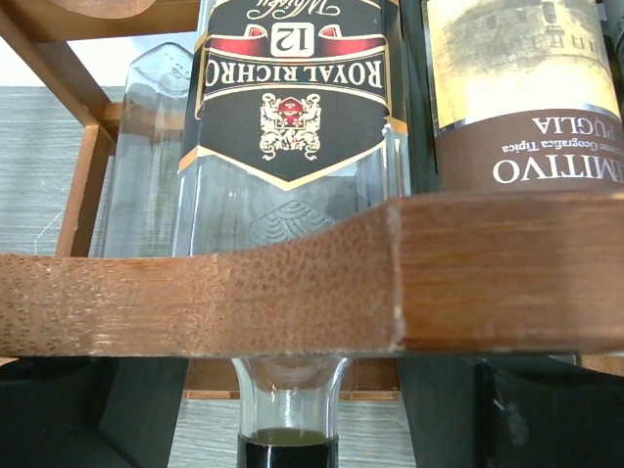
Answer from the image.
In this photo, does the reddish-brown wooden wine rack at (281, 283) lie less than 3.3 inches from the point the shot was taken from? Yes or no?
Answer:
Yes.
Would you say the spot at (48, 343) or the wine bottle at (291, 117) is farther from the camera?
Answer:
The wine bottle at (291, 117).
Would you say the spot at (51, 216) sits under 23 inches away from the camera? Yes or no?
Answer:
Yes.
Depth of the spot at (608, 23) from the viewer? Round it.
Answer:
Around 8 inches.
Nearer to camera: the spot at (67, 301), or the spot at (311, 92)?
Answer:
The spot at (67, 301).
